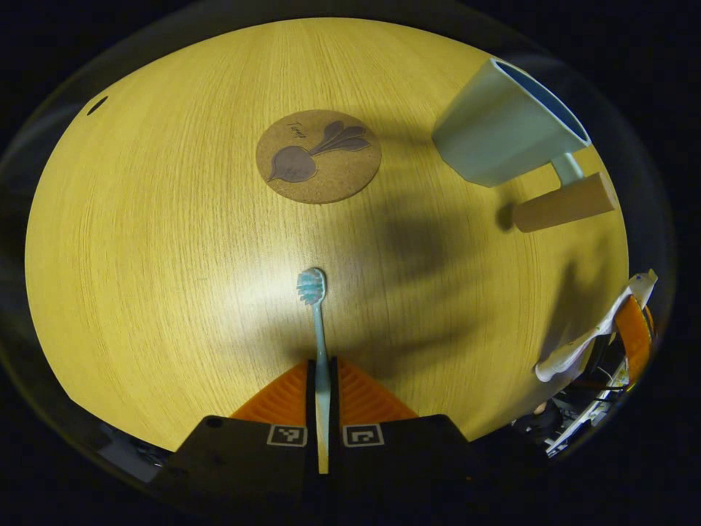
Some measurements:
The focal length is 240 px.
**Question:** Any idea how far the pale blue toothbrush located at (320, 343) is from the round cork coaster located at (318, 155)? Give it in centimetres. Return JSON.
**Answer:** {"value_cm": 14.2}

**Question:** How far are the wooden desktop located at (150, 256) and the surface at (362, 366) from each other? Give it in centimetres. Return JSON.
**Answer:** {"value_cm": 18.3}

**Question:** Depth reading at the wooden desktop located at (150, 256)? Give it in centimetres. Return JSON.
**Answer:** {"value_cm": 12.9}

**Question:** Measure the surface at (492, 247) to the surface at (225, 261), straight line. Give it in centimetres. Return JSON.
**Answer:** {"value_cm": 19.5}

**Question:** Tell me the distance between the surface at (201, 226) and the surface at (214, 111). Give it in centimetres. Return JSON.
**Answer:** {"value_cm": 12.3}

